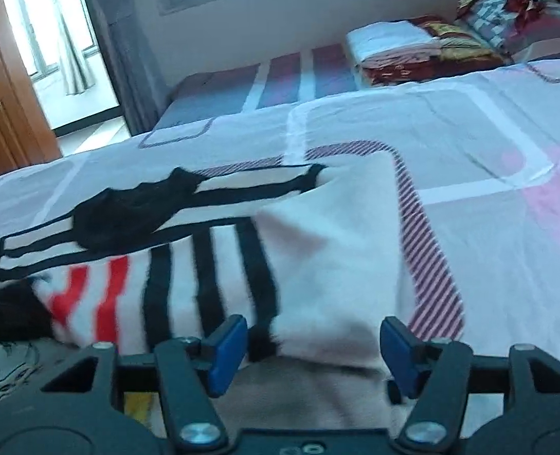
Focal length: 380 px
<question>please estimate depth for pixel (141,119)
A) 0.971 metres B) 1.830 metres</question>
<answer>B) 1.830 metres</answer>
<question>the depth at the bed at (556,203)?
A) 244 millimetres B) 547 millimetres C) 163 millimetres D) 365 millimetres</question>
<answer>A) 244 millimetres</answer>
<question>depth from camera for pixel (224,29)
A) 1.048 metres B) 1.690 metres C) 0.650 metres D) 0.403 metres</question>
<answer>B) 1.690 metres</answer>
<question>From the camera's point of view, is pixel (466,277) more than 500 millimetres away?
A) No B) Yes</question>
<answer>A) No</answer>
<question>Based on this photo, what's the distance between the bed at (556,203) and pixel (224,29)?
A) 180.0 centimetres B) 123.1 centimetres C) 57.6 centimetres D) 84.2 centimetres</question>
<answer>A) 180.0 centimetres</answer>
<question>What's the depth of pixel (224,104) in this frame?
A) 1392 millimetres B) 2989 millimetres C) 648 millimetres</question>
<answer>A) 1392 millimetres</answer>
